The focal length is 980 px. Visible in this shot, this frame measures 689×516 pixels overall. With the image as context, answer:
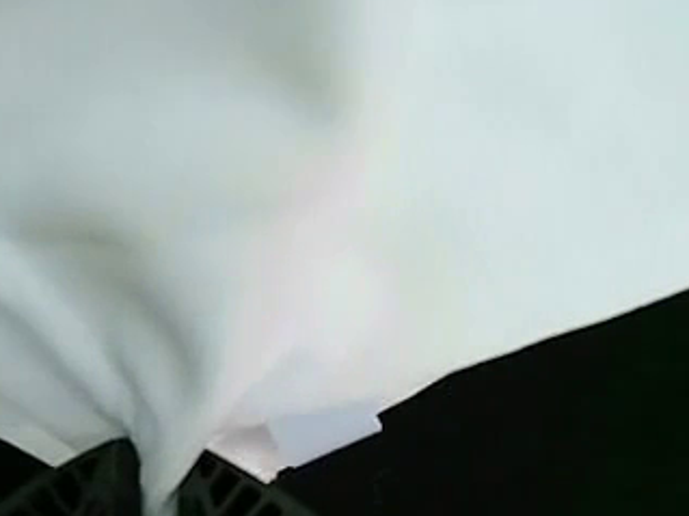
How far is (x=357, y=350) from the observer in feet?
0.58

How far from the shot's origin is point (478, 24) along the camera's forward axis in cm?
15.9

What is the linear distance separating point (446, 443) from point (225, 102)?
0.08 m

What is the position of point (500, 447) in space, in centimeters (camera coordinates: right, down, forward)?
(2.9, 3.6, 18.7)

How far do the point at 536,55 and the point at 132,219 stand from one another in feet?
0.23

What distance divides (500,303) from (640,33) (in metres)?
0.05

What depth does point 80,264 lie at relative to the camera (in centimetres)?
15.3

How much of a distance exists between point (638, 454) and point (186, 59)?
0.12 metres

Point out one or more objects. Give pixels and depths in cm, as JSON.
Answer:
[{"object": "white shirt", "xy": [286, 109], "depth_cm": 15.4}]

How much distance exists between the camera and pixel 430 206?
171mm

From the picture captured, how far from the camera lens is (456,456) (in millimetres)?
186

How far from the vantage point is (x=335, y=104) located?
156 millimetres

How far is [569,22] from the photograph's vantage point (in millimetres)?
165

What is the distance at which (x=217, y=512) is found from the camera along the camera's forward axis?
13.1 centimetres

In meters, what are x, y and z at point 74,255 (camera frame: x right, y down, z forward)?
(-0.043, 0.000, 0.153)
